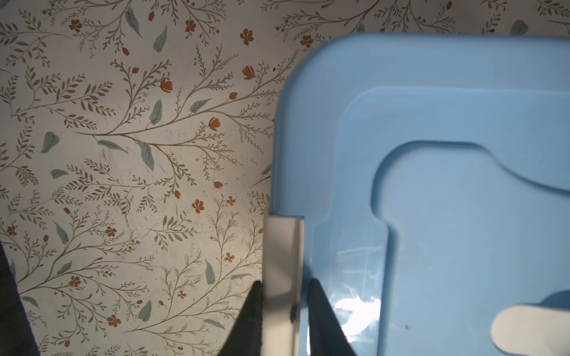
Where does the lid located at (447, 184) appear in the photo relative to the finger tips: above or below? Above.
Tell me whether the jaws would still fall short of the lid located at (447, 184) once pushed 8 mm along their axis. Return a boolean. True
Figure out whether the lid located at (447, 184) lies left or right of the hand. Right.
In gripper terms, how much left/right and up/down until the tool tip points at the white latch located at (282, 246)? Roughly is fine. Left: 0 mm and up: 23 mm.
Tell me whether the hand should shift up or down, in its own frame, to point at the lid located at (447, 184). Up.
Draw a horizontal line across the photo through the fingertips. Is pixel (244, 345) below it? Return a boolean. True.
